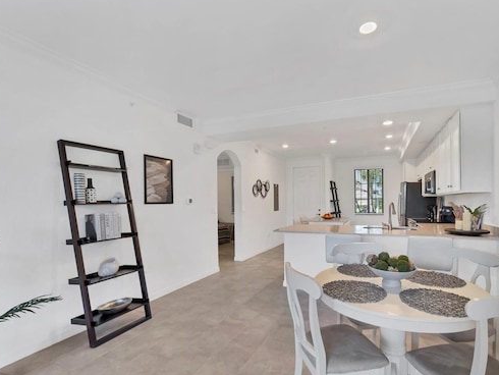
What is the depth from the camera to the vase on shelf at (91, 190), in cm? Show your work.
Edge pixels: (89, 177), (91, 203)
Physical size across the view: about 24.6 cm
Size in the image = sqrt((91 - 89)^2 + (203 - 177)^2) = 26 px
Focal length: about 280 px
Distance from the camera = focal length * physical size / size in the image = 280 * 24.6 / 26 = 264.9 cm
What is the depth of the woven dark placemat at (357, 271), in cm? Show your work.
Edge pixels: (337, 269), (372, 271)
Physical size across the view: about 27.3 cm
Size in the image = sqrt((372 - 337)^2 + (271 - 269)^2) = 35 px
Distance from the camera = focal length * physical size / size in the image = 280 * 27.3 / 35 = 218.4 cm
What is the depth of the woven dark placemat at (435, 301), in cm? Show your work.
Edge pixels: (399, 295), (465, 307)
Physical size across the view: about 36.5 cm
Size in the image = sqrt((465 - 399)^2 + (307 - 295)^2) = 67 px
Distance from the camera = focal length * physical size / size in the image = 280 * 36.5 / 67 = 152.5 cm
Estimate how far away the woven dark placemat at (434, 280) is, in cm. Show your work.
Edge pixels: (411, 275), (466, 284)
Physical size across the view: about 37.4 cm
Size in the image = sqrt((466 - 411)^2 + (284 - 275)^2) = 56 px
Distance from the camera = focal length * physical size / size in the image = 280 * 37.4 / 56 = 187.0 cm
